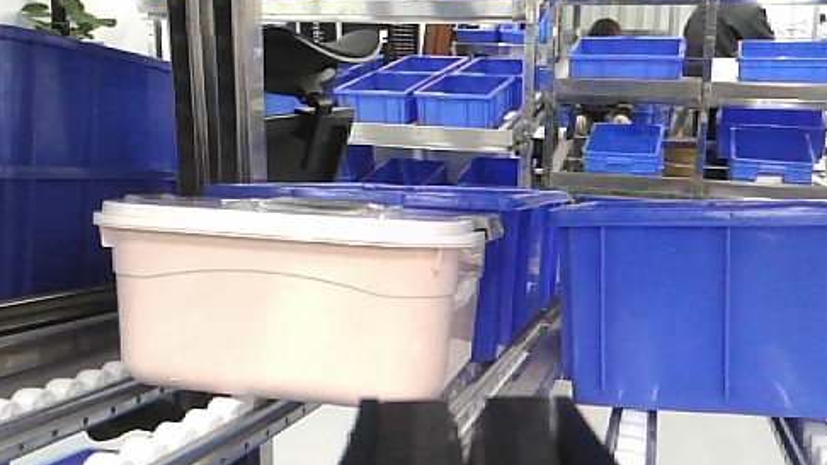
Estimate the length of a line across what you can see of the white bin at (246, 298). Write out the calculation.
True size ~ 28.1 cm
Opposite edges: (117, 294), (466, 305)
Apparent size = sqrt((466 - 117)**2 + (305 - 294)**2) = 349 px
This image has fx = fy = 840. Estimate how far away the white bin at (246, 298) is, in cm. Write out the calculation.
Distance from the camera = focal length * true size / apparent size = 840 * 28.1 / 349 = 67.6 cm
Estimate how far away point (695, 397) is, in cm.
68.6
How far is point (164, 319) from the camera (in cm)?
66.9
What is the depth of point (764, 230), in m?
0.65
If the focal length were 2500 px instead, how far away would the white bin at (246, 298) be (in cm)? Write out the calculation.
Distance from the camera = focal length * true size / apparent size = 2500 * 28.1 / 349 = 201.3 cm
